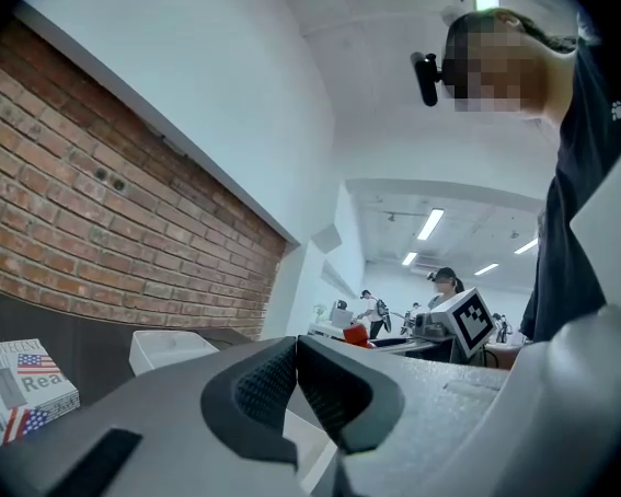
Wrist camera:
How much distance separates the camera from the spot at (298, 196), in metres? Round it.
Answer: 1.14
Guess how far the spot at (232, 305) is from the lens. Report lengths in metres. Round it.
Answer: 0.86
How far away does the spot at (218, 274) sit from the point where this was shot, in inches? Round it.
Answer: 30
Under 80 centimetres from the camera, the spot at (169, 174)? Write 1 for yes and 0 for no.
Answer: 1
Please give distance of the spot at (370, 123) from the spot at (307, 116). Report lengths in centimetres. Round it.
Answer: 97
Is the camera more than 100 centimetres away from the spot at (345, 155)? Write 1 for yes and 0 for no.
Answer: 1
